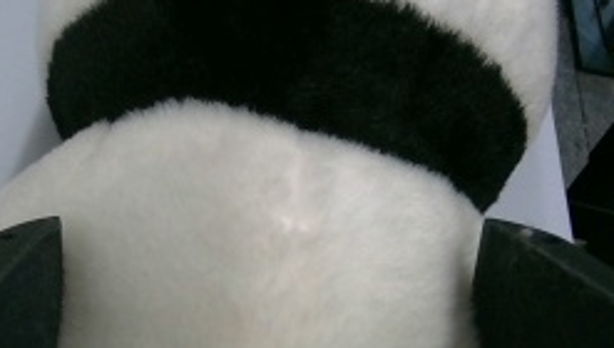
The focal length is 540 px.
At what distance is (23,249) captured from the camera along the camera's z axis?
77mm

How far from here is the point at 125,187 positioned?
0.318 feet

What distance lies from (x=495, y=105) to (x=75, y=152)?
0.313ft

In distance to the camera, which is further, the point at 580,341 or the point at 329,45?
the point at 329,45

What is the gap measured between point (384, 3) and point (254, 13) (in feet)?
0.089

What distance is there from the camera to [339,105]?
119 millimetres

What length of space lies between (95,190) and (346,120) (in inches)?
2.15

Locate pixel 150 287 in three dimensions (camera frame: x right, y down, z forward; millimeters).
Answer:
(-27, 20, 90)

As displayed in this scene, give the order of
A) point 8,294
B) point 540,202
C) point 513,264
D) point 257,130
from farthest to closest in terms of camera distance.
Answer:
1. point 540,202
2. point 257,130
3. point 513,264
4. point 8,294

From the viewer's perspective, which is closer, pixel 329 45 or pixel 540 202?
pixel 329 45

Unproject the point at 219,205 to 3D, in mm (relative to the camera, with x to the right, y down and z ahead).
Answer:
(-15, 5, 93)

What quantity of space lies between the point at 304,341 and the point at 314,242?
0.054 ft

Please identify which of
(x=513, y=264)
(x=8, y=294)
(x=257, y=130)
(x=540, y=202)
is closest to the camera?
(x=8, y=294)

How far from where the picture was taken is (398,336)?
3.64 inches

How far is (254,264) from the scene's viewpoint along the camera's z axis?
89 millimetres

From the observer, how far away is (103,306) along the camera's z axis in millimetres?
91

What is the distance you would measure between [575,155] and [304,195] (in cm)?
122.0

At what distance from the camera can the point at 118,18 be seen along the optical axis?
12.4 cm

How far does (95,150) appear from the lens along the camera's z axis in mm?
105

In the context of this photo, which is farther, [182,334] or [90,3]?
[90,3]

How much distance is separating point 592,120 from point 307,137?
50.42 inches

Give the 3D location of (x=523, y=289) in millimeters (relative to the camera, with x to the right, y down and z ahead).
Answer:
(33, 18, 89)

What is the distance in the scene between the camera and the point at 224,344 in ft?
0.281
